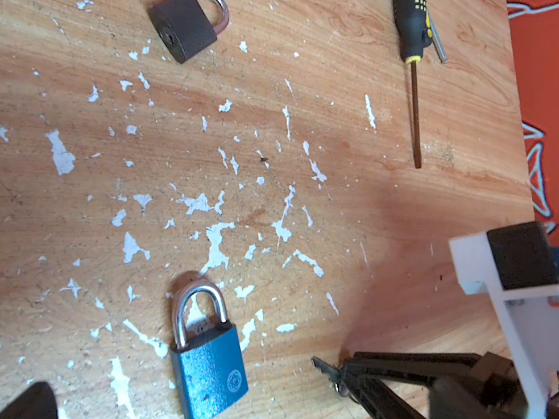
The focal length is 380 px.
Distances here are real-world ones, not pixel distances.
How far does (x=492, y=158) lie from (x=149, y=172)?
1.505 feet

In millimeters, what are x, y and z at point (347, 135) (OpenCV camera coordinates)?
(54, -58, 317)

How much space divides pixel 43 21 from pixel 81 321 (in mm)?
135

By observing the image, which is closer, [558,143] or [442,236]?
[442,236]

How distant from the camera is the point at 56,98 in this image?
17.0 cm

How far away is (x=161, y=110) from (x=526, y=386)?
22.6 centimetres

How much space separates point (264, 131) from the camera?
0.845 ft

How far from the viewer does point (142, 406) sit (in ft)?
0.62

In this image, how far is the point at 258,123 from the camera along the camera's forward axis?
254mm

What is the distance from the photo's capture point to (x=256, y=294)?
242mm

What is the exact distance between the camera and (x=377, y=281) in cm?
32.6

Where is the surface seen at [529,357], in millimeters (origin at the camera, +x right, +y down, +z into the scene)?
(119, 66, 204)

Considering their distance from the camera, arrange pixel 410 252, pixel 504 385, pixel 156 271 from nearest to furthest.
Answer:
pixel 156 271 < pixel 504 385 < pixel 410 252

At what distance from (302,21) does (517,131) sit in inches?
16.88

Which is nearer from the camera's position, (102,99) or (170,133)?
(102,99)

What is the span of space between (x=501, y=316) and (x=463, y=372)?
0.04 meters

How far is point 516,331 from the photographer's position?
20.7cm

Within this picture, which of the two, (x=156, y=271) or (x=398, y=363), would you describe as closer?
(x=156, y=271)

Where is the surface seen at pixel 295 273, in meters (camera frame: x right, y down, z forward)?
(0.010, 0.039, 0.266)

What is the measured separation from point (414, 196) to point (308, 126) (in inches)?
5.67

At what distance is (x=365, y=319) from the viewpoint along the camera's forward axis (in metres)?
0.31

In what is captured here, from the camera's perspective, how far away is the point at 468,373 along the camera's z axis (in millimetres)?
232

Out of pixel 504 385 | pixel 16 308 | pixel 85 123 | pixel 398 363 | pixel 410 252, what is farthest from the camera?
pixel 410 252
